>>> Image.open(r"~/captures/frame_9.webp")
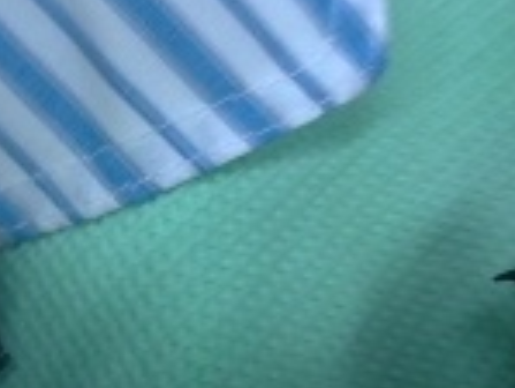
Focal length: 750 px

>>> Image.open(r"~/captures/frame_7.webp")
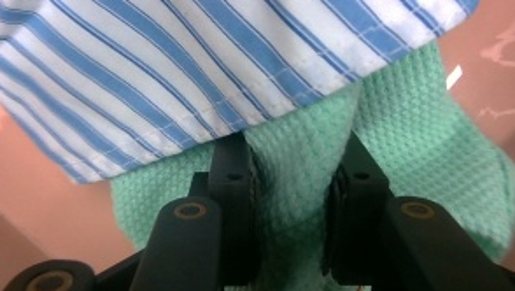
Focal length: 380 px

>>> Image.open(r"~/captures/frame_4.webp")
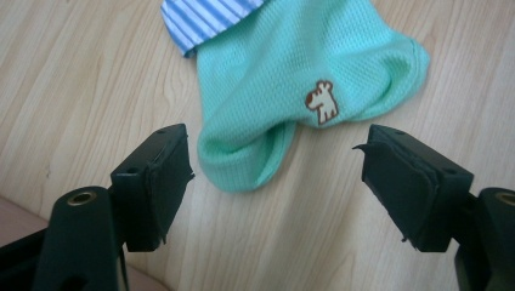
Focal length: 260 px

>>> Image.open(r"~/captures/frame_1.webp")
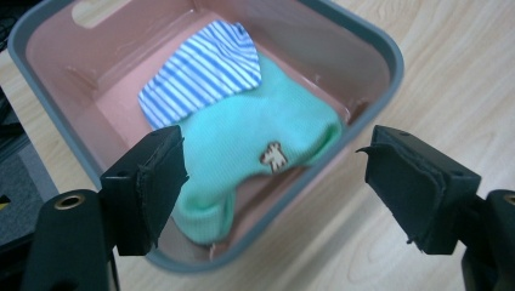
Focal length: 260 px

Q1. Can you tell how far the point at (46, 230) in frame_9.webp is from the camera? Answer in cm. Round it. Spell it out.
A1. nine centimetres

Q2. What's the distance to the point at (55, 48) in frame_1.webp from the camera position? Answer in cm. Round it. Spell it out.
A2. twenty-four centimetres

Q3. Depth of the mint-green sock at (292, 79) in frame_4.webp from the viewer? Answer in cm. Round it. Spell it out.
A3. fourteen centimetres

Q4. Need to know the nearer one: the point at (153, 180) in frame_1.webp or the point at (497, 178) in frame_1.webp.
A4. the point at (153, 180) in frame_1.webp

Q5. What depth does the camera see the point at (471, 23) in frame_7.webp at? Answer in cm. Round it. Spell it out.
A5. twelve centimetres

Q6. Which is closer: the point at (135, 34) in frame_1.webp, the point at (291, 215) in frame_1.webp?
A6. the point at (291, 215) in frame_1.webp

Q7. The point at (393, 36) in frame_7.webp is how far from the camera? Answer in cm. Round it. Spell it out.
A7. seven centimetres

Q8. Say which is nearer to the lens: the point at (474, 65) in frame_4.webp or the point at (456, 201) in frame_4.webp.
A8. the point at (456, 201) in frame_4.webp

